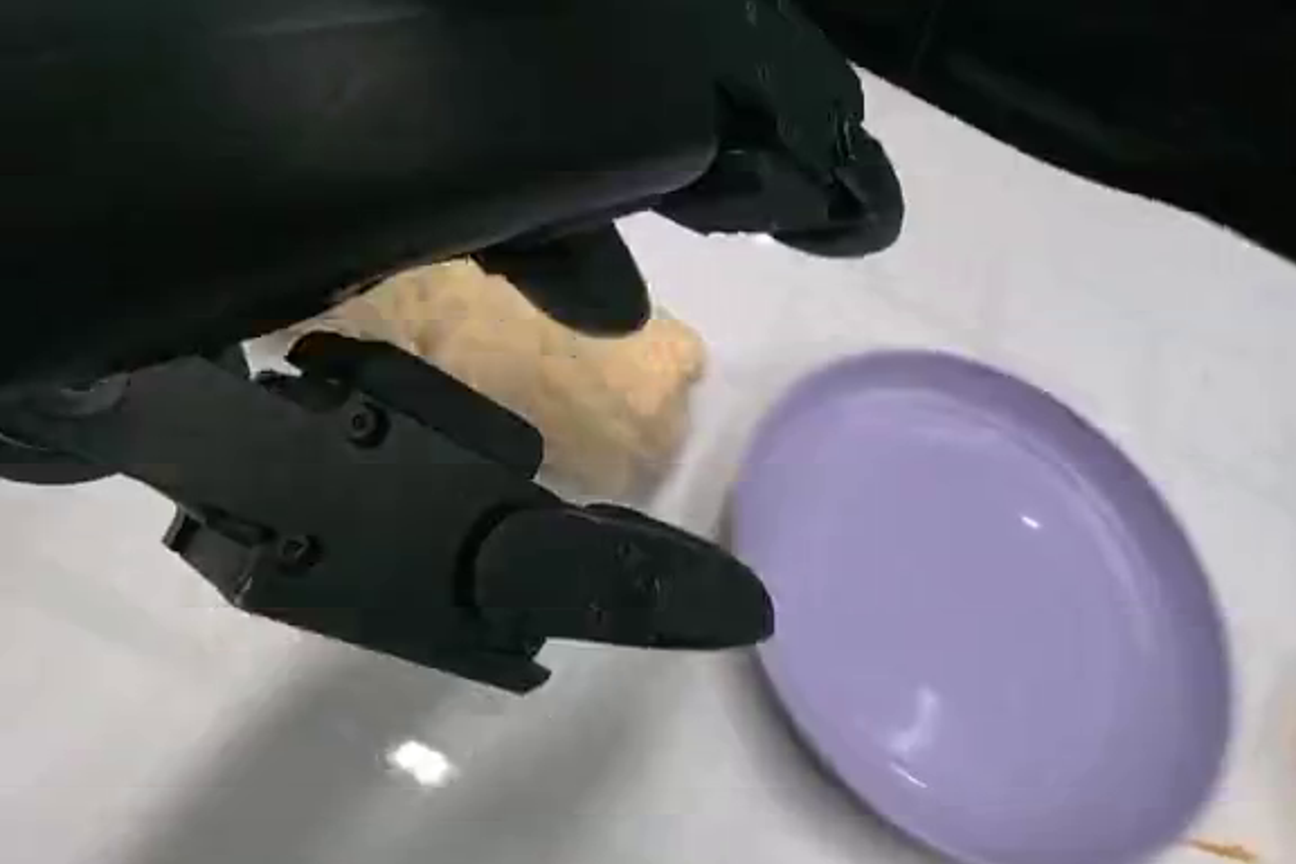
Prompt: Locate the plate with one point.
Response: (993,617)

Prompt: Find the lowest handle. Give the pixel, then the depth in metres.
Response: not found

